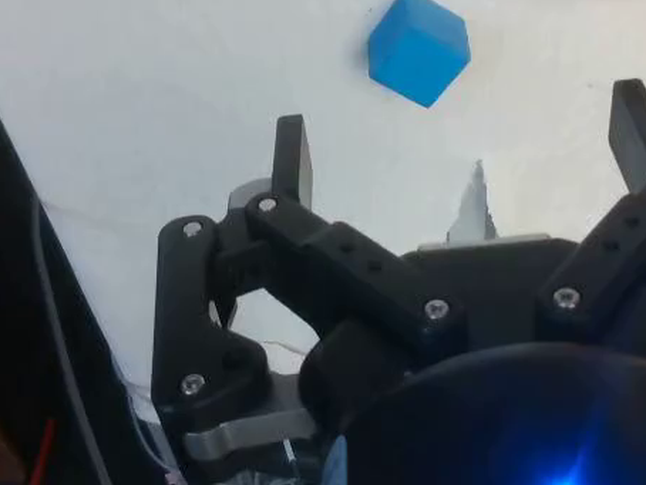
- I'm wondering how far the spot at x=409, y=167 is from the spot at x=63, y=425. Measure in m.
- Approximately 0.741 meters.
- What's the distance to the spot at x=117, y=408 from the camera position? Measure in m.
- It's about 1.137 meters away.
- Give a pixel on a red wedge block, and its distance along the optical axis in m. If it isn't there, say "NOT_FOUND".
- NOT_FOUND
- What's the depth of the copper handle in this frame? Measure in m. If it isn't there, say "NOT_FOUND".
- NOT_FOUND
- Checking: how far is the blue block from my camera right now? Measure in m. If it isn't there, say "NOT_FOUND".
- Estimated at 0.551 meters.
